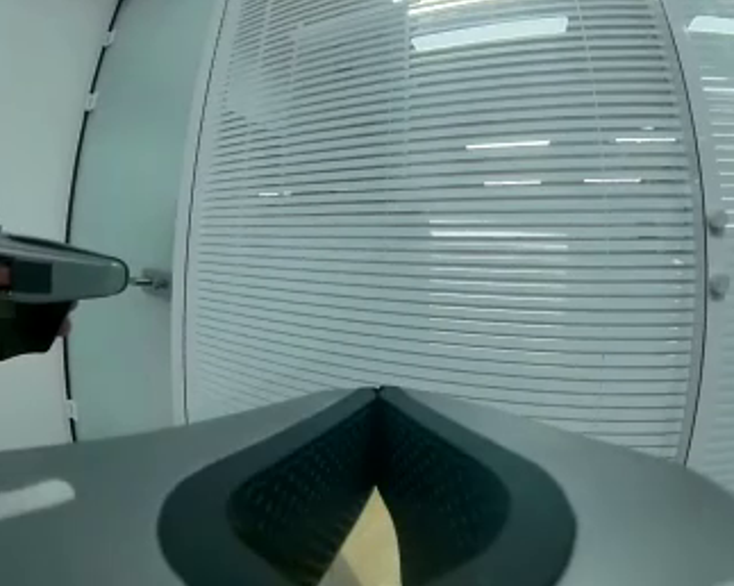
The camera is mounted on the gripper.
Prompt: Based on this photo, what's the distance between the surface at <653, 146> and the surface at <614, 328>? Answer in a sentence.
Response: The surface at <653, 146> and the surface at <614, 328> are 30.9 cm apart.

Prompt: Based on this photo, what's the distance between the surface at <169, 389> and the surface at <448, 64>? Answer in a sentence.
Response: The surface at <169, 389> and the surface at <448, 64> are 112.8 cm apart.

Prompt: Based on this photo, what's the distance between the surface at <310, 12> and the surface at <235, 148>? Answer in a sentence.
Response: The surface at <310, 12> and the surface at <235, 148> are 40.1 cm apart.

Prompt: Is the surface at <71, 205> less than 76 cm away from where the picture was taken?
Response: no

